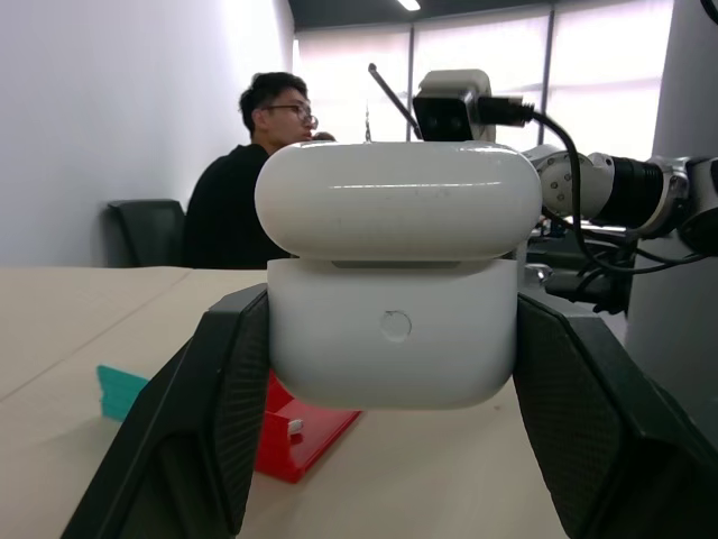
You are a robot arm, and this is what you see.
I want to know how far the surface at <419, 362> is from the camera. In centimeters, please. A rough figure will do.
8 centimeters
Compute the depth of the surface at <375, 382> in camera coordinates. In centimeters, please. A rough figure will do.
9 centimeters
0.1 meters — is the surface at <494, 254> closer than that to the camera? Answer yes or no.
Yes
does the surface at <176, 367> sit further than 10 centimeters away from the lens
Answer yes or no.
No
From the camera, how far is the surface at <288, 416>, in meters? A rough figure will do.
0.29 meters
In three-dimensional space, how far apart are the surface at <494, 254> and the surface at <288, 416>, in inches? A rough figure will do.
9 inches
